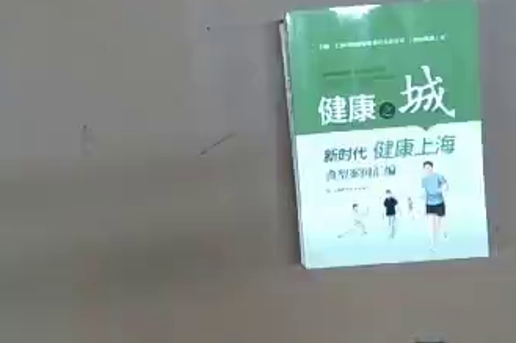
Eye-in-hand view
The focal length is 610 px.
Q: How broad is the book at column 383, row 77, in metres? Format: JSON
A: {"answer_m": 0.175}
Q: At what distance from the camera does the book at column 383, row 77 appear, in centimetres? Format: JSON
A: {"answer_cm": 55.4}
